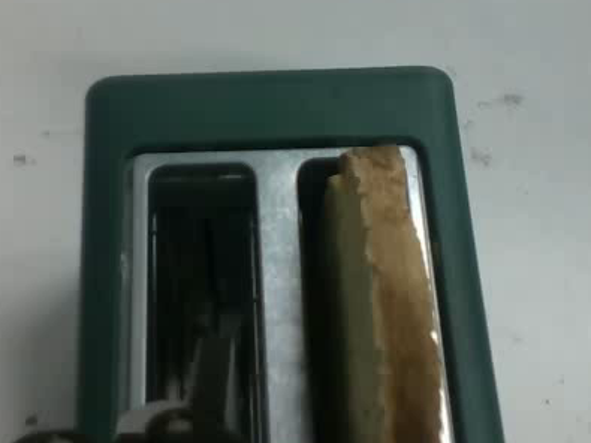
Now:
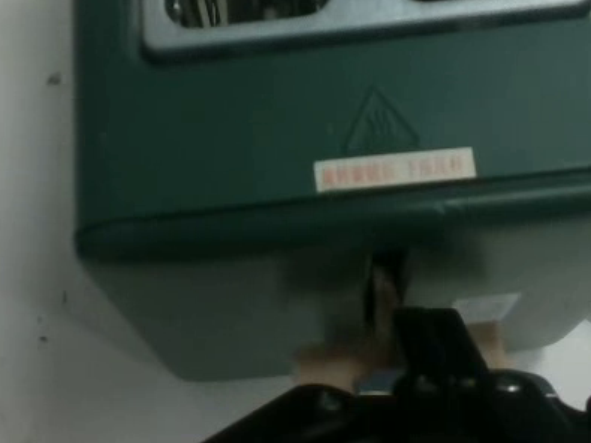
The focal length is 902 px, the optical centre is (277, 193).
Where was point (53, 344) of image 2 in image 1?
out of view
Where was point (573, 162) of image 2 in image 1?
out of view
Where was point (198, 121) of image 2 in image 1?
out of view
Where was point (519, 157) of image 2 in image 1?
out of view
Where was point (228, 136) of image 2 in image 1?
out of view
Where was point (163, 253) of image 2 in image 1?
out of view
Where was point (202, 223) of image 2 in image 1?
out of view
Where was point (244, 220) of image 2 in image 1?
out of view
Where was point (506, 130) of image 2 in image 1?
out of view
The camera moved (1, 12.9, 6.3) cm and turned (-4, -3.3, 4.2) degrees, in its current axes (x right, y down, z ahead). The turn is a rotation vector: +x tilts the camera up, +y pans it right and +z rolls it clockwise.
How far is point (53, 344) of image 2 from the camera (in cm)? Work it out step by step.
Match in image 1: out of view, so can't triangulate
Depth ≈ 33.3 cm
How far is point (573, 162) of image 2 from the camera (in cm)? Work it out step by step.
Match in image 1: out of view, so can't triangulate
Depth ≈ 17.4 cm
